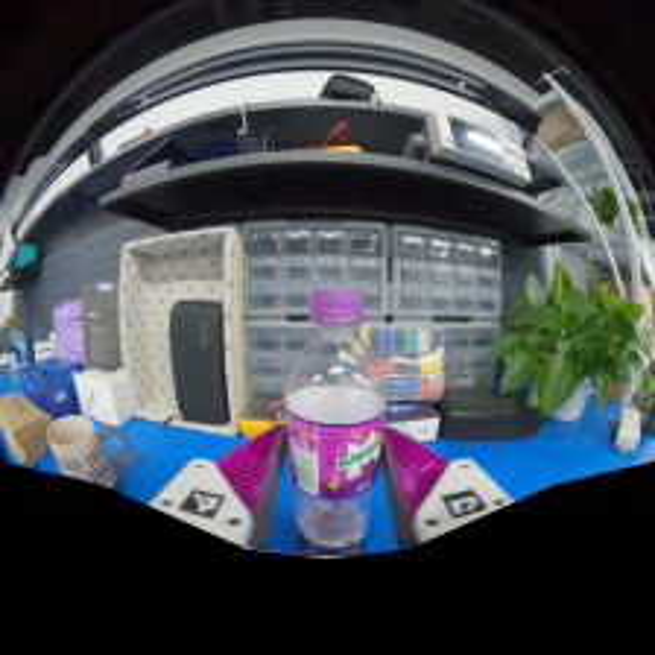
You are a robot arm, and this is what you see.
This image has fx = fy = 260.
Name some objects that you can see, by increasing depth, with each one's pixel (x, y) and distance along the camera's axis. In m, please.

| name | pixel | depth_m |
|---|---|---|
| black case | [466, 413] | 0.345 |
| white box | [413, 419] | 0.367 |
| black speaker | [197, 349] | 0.376 |
| beige fabric storage box | [156, 273] | 0.431 |

